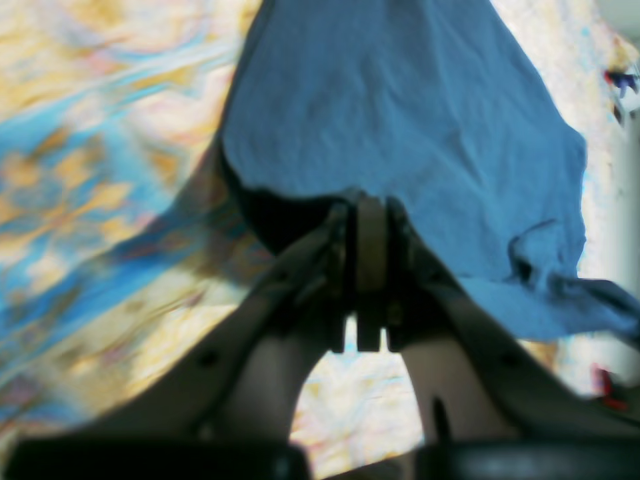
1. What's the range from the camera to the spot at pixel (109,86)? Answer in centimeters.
19.2 cm.
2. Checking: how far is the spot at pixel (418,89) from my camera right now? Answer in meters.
0.303 m.
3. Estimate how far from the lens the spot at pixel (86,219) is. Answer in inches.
7.3 in.
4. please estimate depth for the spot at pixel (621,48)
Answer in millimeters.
783 mm.
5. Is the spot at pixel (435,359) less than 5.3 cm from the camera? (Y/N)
N.
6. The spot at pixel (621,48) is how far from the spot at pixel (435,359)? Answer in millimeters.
1111 mm.
